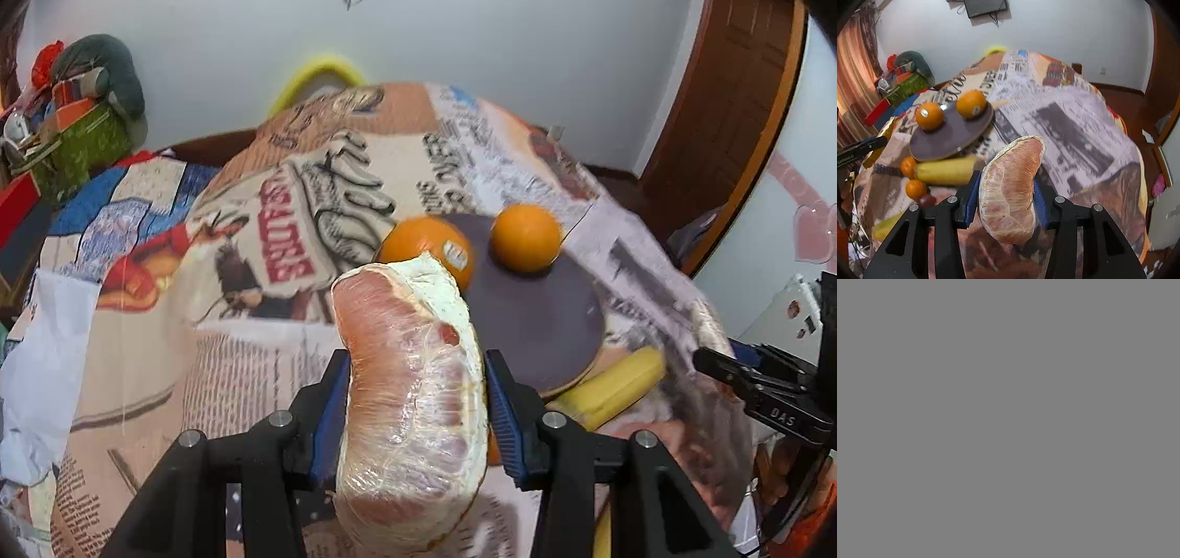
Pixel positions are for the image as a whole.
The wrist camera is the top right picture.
- nearer item, the newspaper-print cloth at (1062, 120) vs the dark round fruit at (927, 200): the dark round fruit
- the oranges at (971, 104) - width: 6.0 cm
- direct distance the dark round fruit at (927, 200)–the newspaper-print cloth at (1062, 120): 25.7 cm
- depth to the oranges at (971, 104): 23.7 cm
